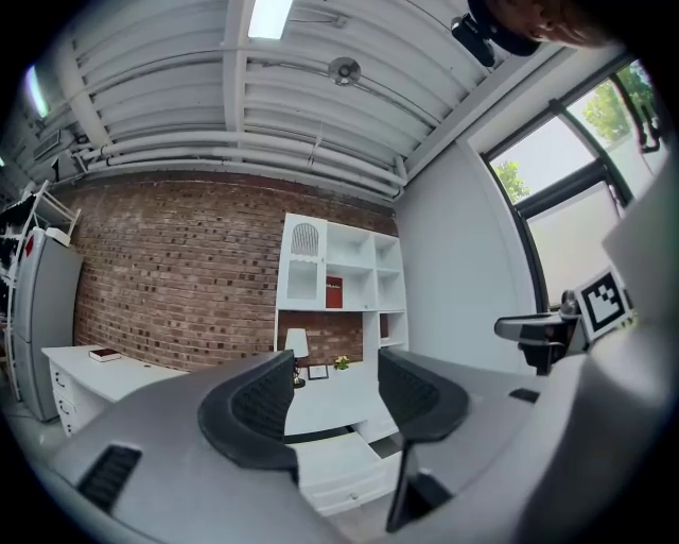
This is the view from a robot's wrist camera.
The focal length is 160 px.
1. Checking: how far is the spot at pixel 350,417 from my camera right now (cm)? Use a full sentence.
In camera coordinates, the spot at pixel 350,417 has a depth of 57.7 cm.
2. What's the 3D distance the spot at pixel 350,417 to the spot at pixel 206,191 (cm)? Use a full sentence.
Measured point to point, the spot at pixel 350,417 and the spot at pixel 206,191 are 200.8 cm apart.
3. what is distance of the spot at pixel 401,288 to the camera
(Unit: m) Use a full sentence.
Relative to the camera, the spot at pixel 401,288 sits at a depth of 1.313 m.
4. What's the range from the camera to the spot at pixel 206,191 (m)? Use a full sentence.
The distance between the lens and the spot at pixel 206,191 is 1.170 m.
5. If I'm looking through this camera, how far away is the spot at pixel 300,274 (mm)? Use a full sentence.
The distance between the lens and the spot at pixel 300,274 is 997 mm.
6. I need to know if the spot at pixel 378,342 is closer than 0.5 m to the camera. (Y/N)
N
